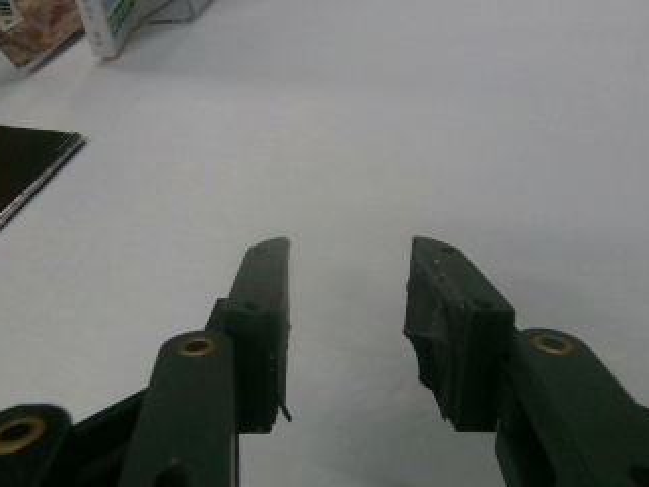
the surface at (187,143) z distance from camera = 0.229 m
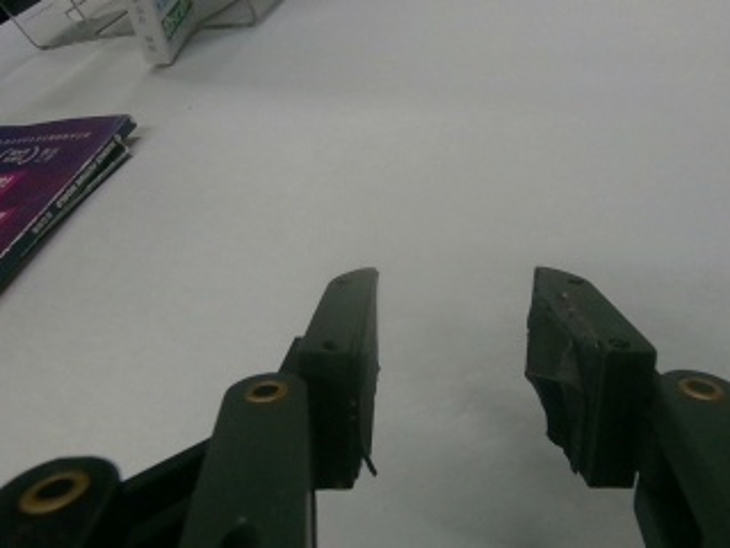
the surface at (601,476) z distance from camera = 0.074 m
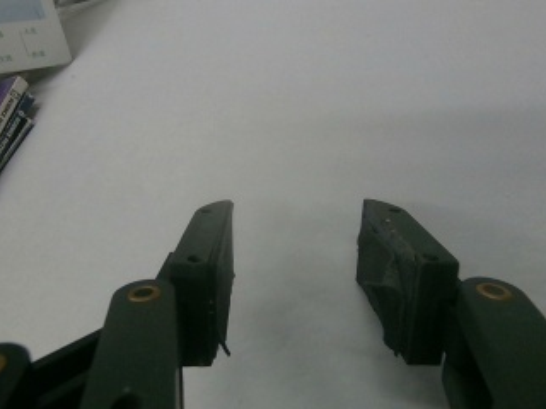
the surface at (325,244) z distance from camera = 0.120 m
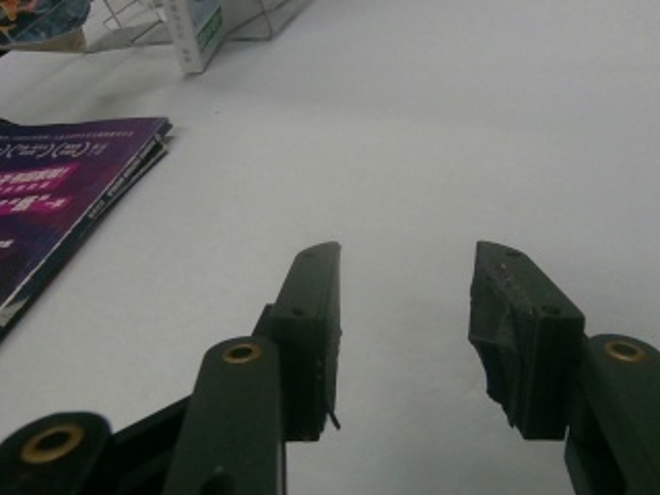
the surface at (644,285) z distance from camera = 0.139 m
